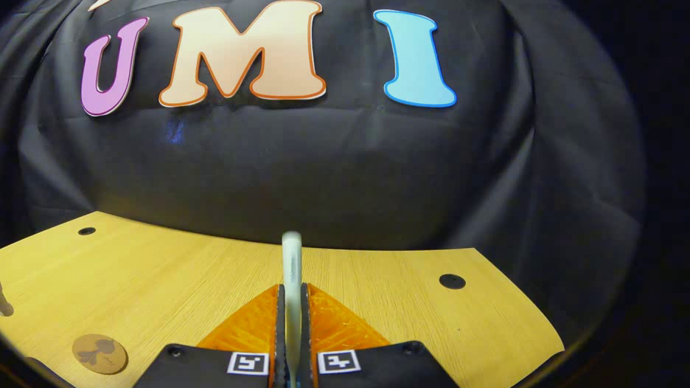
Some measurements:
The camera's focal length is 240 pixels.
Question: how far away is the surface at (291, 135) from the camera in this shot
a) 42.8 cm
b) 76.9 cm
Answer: a

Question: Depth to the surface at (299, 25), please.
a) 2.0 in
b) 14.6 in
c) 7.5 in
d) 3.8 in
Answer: b

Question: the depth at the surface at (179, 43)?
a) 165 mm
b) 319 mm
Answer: b

